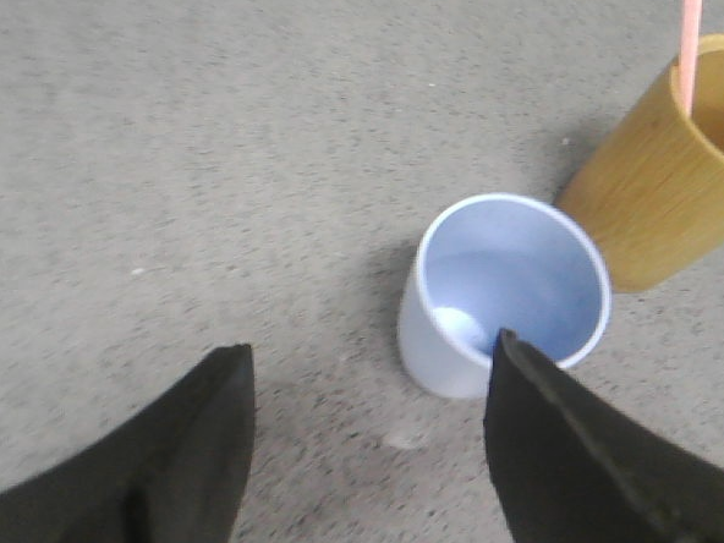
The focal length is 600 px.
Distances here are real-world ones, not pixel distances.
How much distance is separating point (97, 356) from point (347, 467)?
13.6 centimetres

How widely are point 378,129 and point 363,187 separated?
0.05m

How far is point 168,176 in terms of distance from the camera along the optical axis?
0.35 metres

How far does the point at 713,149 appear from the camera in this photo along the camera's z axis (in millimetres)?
243

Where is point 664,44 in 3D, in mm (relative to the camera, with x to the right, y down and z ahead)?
(233, -174, 453)

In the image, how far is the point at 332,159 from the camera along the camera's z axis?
0.37 meters

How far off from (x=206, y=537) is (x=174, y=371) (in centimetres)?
22.9

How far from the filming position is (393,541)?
29.0 centimetres

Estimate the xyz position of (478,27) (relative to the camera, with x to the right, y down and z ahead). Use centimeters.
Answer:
(8.6, -17.9, 43.4)

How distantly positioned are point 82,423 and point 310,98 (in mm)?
230

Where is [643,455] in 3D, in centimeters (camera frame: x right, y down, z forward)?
(3.6, 2.3, 7.7)

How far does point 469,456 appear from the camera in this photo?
31.0 centimetres

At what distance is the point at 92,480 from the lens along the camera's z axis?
0.239 feet

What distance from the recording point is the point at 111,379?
302 millimetres

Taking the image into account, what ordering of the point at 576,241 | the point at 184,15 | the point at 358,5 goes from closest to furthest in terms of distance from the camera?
1. the point at 576,241
2. the point at 184,15
3. the point at 358,5

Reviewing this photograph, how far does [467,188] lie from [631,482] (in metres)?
0.32

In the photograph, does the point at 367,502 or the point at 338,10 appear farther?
the point at 338,10

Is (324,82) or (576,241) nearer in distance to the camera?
(576,241)

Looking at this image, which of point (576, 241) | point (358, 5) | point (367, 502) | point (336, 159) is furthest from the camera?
point (358, 5)

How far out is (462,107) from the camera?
402 mm

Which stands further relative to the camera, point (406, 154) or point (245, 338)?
point (406, 154)

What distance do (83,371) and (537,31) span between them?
1.239 ft

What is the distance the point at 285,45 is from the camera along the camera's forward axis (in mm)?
402
